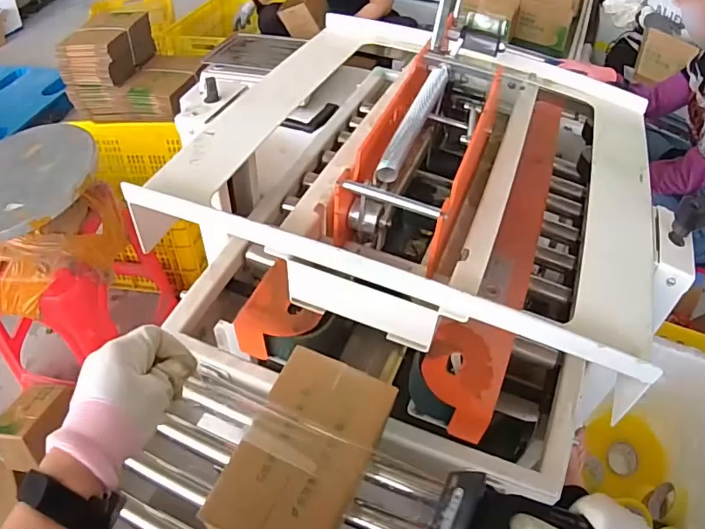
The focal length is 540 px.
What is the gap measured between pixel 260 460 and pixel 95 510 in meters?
0.156

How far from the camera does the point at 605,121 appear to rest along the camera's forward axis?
2.225 feet

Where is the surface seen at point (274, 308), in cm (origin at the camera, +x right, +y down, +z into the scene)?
(-8.7, 5.0, 59.4)

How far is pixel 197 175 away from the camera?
54.9 cm

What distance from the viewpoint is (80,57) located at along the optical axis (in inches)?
60.05

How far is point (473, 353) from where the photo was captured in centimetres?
56.7

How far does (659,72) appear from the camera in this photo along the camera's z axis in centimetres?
160.7

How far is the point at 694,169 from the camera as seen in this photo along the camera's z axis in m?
1.112

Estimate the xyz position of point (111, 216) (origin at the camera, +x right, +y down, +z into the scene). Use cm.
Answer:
(-61.3, -13.1, 126.7)

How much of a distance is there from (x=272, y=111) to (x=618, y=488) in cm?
97.8

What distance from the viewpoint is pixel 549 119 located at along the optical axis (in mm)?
904

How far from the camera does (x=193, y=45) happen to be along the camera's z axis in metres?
2.007

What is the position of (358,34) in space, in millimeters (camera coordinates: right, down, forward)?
(14, -379, 821)

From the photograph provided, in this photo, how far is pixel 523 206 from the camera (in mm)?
740

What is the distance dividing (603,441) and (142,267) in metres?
1.197

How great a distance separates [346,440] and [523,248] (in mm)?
392
